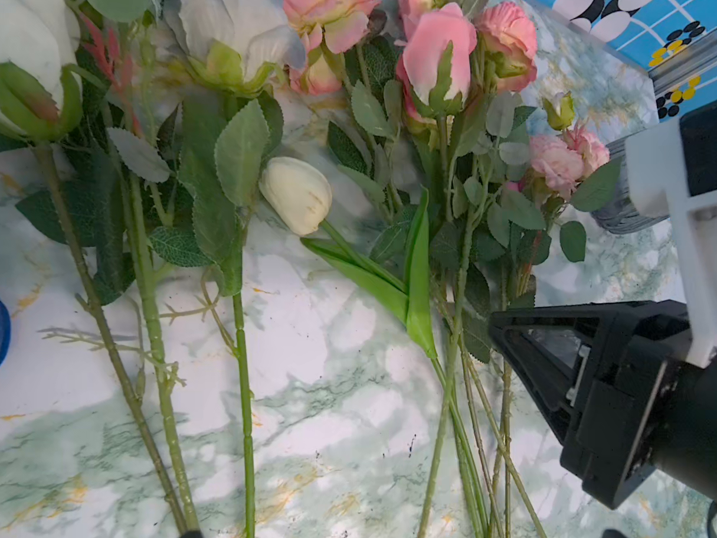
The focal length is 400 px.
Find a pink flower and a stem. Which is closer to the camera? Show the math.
Pink flower: at (506, 27), depth: about 26.3 cm
Stem: at (239, 310), depth: about 23.1 cm
Compare the depths: 23.1 < 26.3
Answer: stem
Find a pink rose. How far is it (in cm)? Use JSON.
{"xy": [557, 162], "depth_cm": 35.3}
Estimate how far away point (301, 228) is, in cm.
24.9
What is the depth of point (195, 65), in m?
0.21
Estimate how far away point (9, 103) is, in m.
0.16
